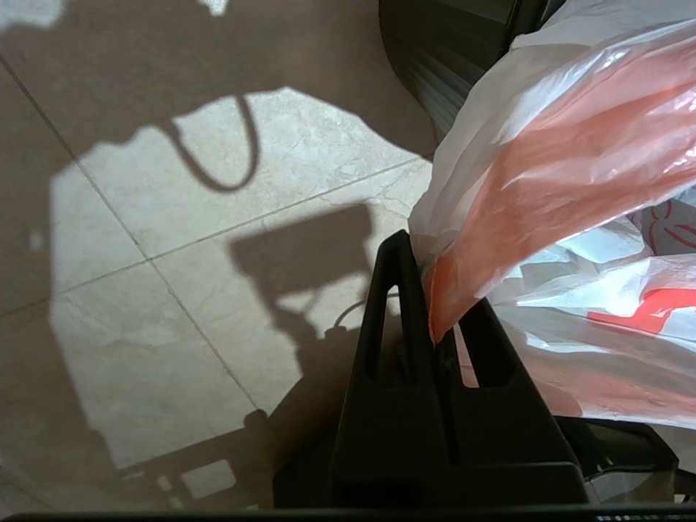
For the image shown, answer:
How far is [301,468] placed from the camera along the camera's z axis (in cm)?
61.1

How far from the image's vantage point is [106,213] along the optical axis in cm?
44.3

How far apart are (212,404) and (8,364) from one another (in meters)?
0.214

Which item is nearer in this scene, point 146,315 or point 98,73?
point 98,73

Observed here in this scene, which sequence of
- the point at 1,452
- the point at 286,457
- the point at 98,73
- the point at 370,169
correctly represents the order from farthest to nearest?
the point at 286,457
the point at 1,452
the point at 370,169
the point at 98,73

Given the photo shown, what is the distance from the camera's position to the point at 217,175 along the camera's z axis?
17.49 inches

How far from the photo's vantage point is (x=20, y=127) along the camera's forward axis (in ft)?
1.281

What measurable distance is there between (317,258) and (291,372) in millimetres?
167

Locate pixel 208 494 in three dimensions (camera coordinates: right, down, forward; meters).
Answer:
(-0.194, 0.327, 0.665)

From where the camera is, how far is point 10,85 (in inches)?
14.71

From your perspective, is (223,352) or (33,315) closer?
(33,315)

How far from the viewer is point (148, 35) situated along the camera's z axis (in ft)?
1.223

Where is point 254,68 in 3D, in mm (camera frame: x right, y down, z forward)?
(-78, -161, 401)

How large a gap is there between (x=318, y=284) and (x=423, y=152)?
0.604 feet

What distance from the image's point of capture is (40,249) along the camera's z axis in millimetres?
448

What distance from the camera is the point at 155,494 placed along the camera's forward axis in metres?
0.641

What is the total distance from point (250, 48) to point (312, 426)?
18.84 inches

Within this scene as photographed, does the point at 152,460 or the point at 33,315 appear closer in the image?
the point at 33,315

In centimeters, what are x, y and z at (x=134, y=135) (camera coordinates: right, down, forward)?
(-18.0, -10.6, 41.1)

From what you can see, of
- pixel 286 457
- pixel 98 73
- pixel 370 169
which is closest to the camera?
pixel 98 73

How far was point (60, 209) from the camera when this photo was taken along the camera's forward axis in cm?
43.2

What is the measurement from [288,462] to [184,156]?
0.436m

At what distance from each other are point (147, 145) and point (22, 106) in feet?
0.298
